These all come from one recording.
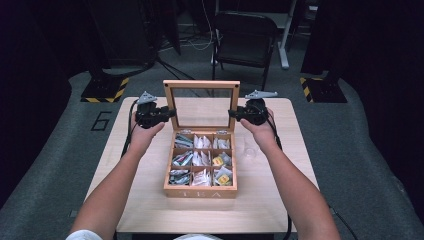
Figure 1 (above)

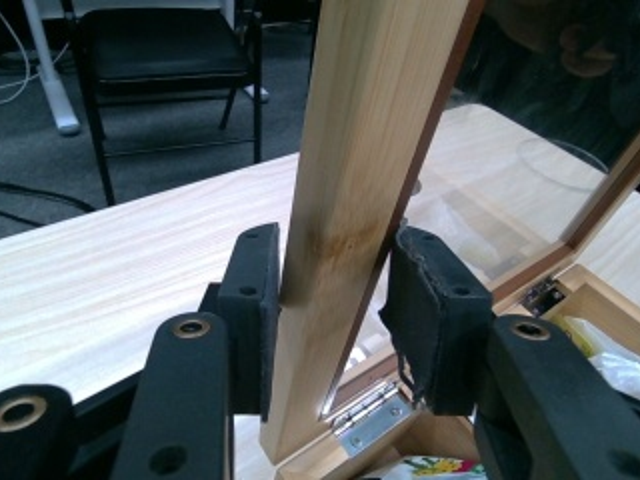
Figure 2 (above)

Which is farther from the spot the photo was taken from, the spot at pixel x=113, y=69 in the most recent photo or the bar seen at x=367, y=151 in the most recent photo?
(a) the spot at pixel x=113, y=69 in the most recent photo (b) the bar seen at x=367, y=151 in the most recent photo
a

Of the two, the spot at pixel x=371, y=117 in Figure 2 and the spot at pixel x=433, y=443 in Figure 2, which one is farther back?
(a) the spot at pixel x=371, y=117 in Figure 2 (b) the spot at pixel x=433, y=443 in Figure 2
b

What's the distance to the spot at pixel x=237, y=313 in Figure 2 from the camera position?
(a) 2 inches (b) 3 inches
b

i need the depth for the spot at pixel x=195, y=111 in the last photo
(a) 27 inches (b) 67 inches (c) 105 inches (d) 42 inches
b

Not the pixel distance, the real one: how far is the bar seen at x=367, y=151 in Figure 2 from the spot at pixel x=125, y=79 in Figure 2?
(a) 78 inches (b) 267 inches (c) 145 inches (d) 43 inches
d

